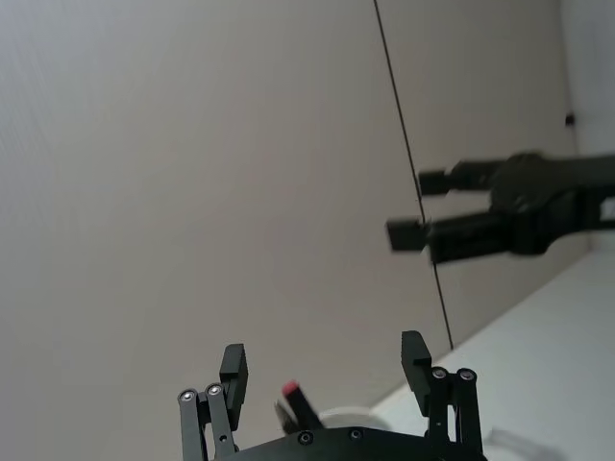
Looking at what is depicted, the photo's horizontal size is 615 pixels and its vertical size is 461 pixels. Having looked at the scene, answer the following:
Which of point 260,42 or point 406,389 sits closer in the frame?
point 260,42

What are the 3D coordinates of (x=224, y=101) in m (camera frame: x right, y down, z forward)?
(-0.081, -0.118, 0.361)

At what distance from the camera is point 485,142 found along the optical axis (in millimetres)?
556

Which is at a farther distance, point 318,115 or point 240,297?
point 318,115

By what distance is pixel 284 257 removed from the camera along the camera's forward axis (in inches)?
15.66

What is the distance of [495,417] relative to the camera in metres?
0.392

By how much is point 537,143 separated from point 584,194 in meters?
0.523

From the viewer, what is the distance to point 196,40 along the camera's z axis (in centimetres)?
34.5

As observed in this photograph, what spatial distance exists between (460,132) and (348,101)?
7.61 inches

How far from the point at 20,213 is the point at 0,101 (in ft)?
0.275

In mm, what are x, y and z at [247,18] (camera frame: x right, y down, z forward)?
(-60, -202, 368)

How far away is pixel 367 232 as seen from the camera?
45.1 cm

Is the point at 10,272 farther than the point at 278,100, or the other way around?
the point at 278,100

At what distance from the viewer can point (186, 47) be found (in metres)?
0.341

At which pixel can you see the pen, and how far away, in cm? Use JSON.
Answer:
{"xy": [292, 390], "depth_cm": 28.0}

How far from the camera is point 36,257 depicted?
291mm

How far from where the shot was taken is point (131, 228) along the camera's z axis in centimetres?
32.4

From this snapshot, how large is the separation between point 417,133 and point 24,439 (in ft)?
1.633
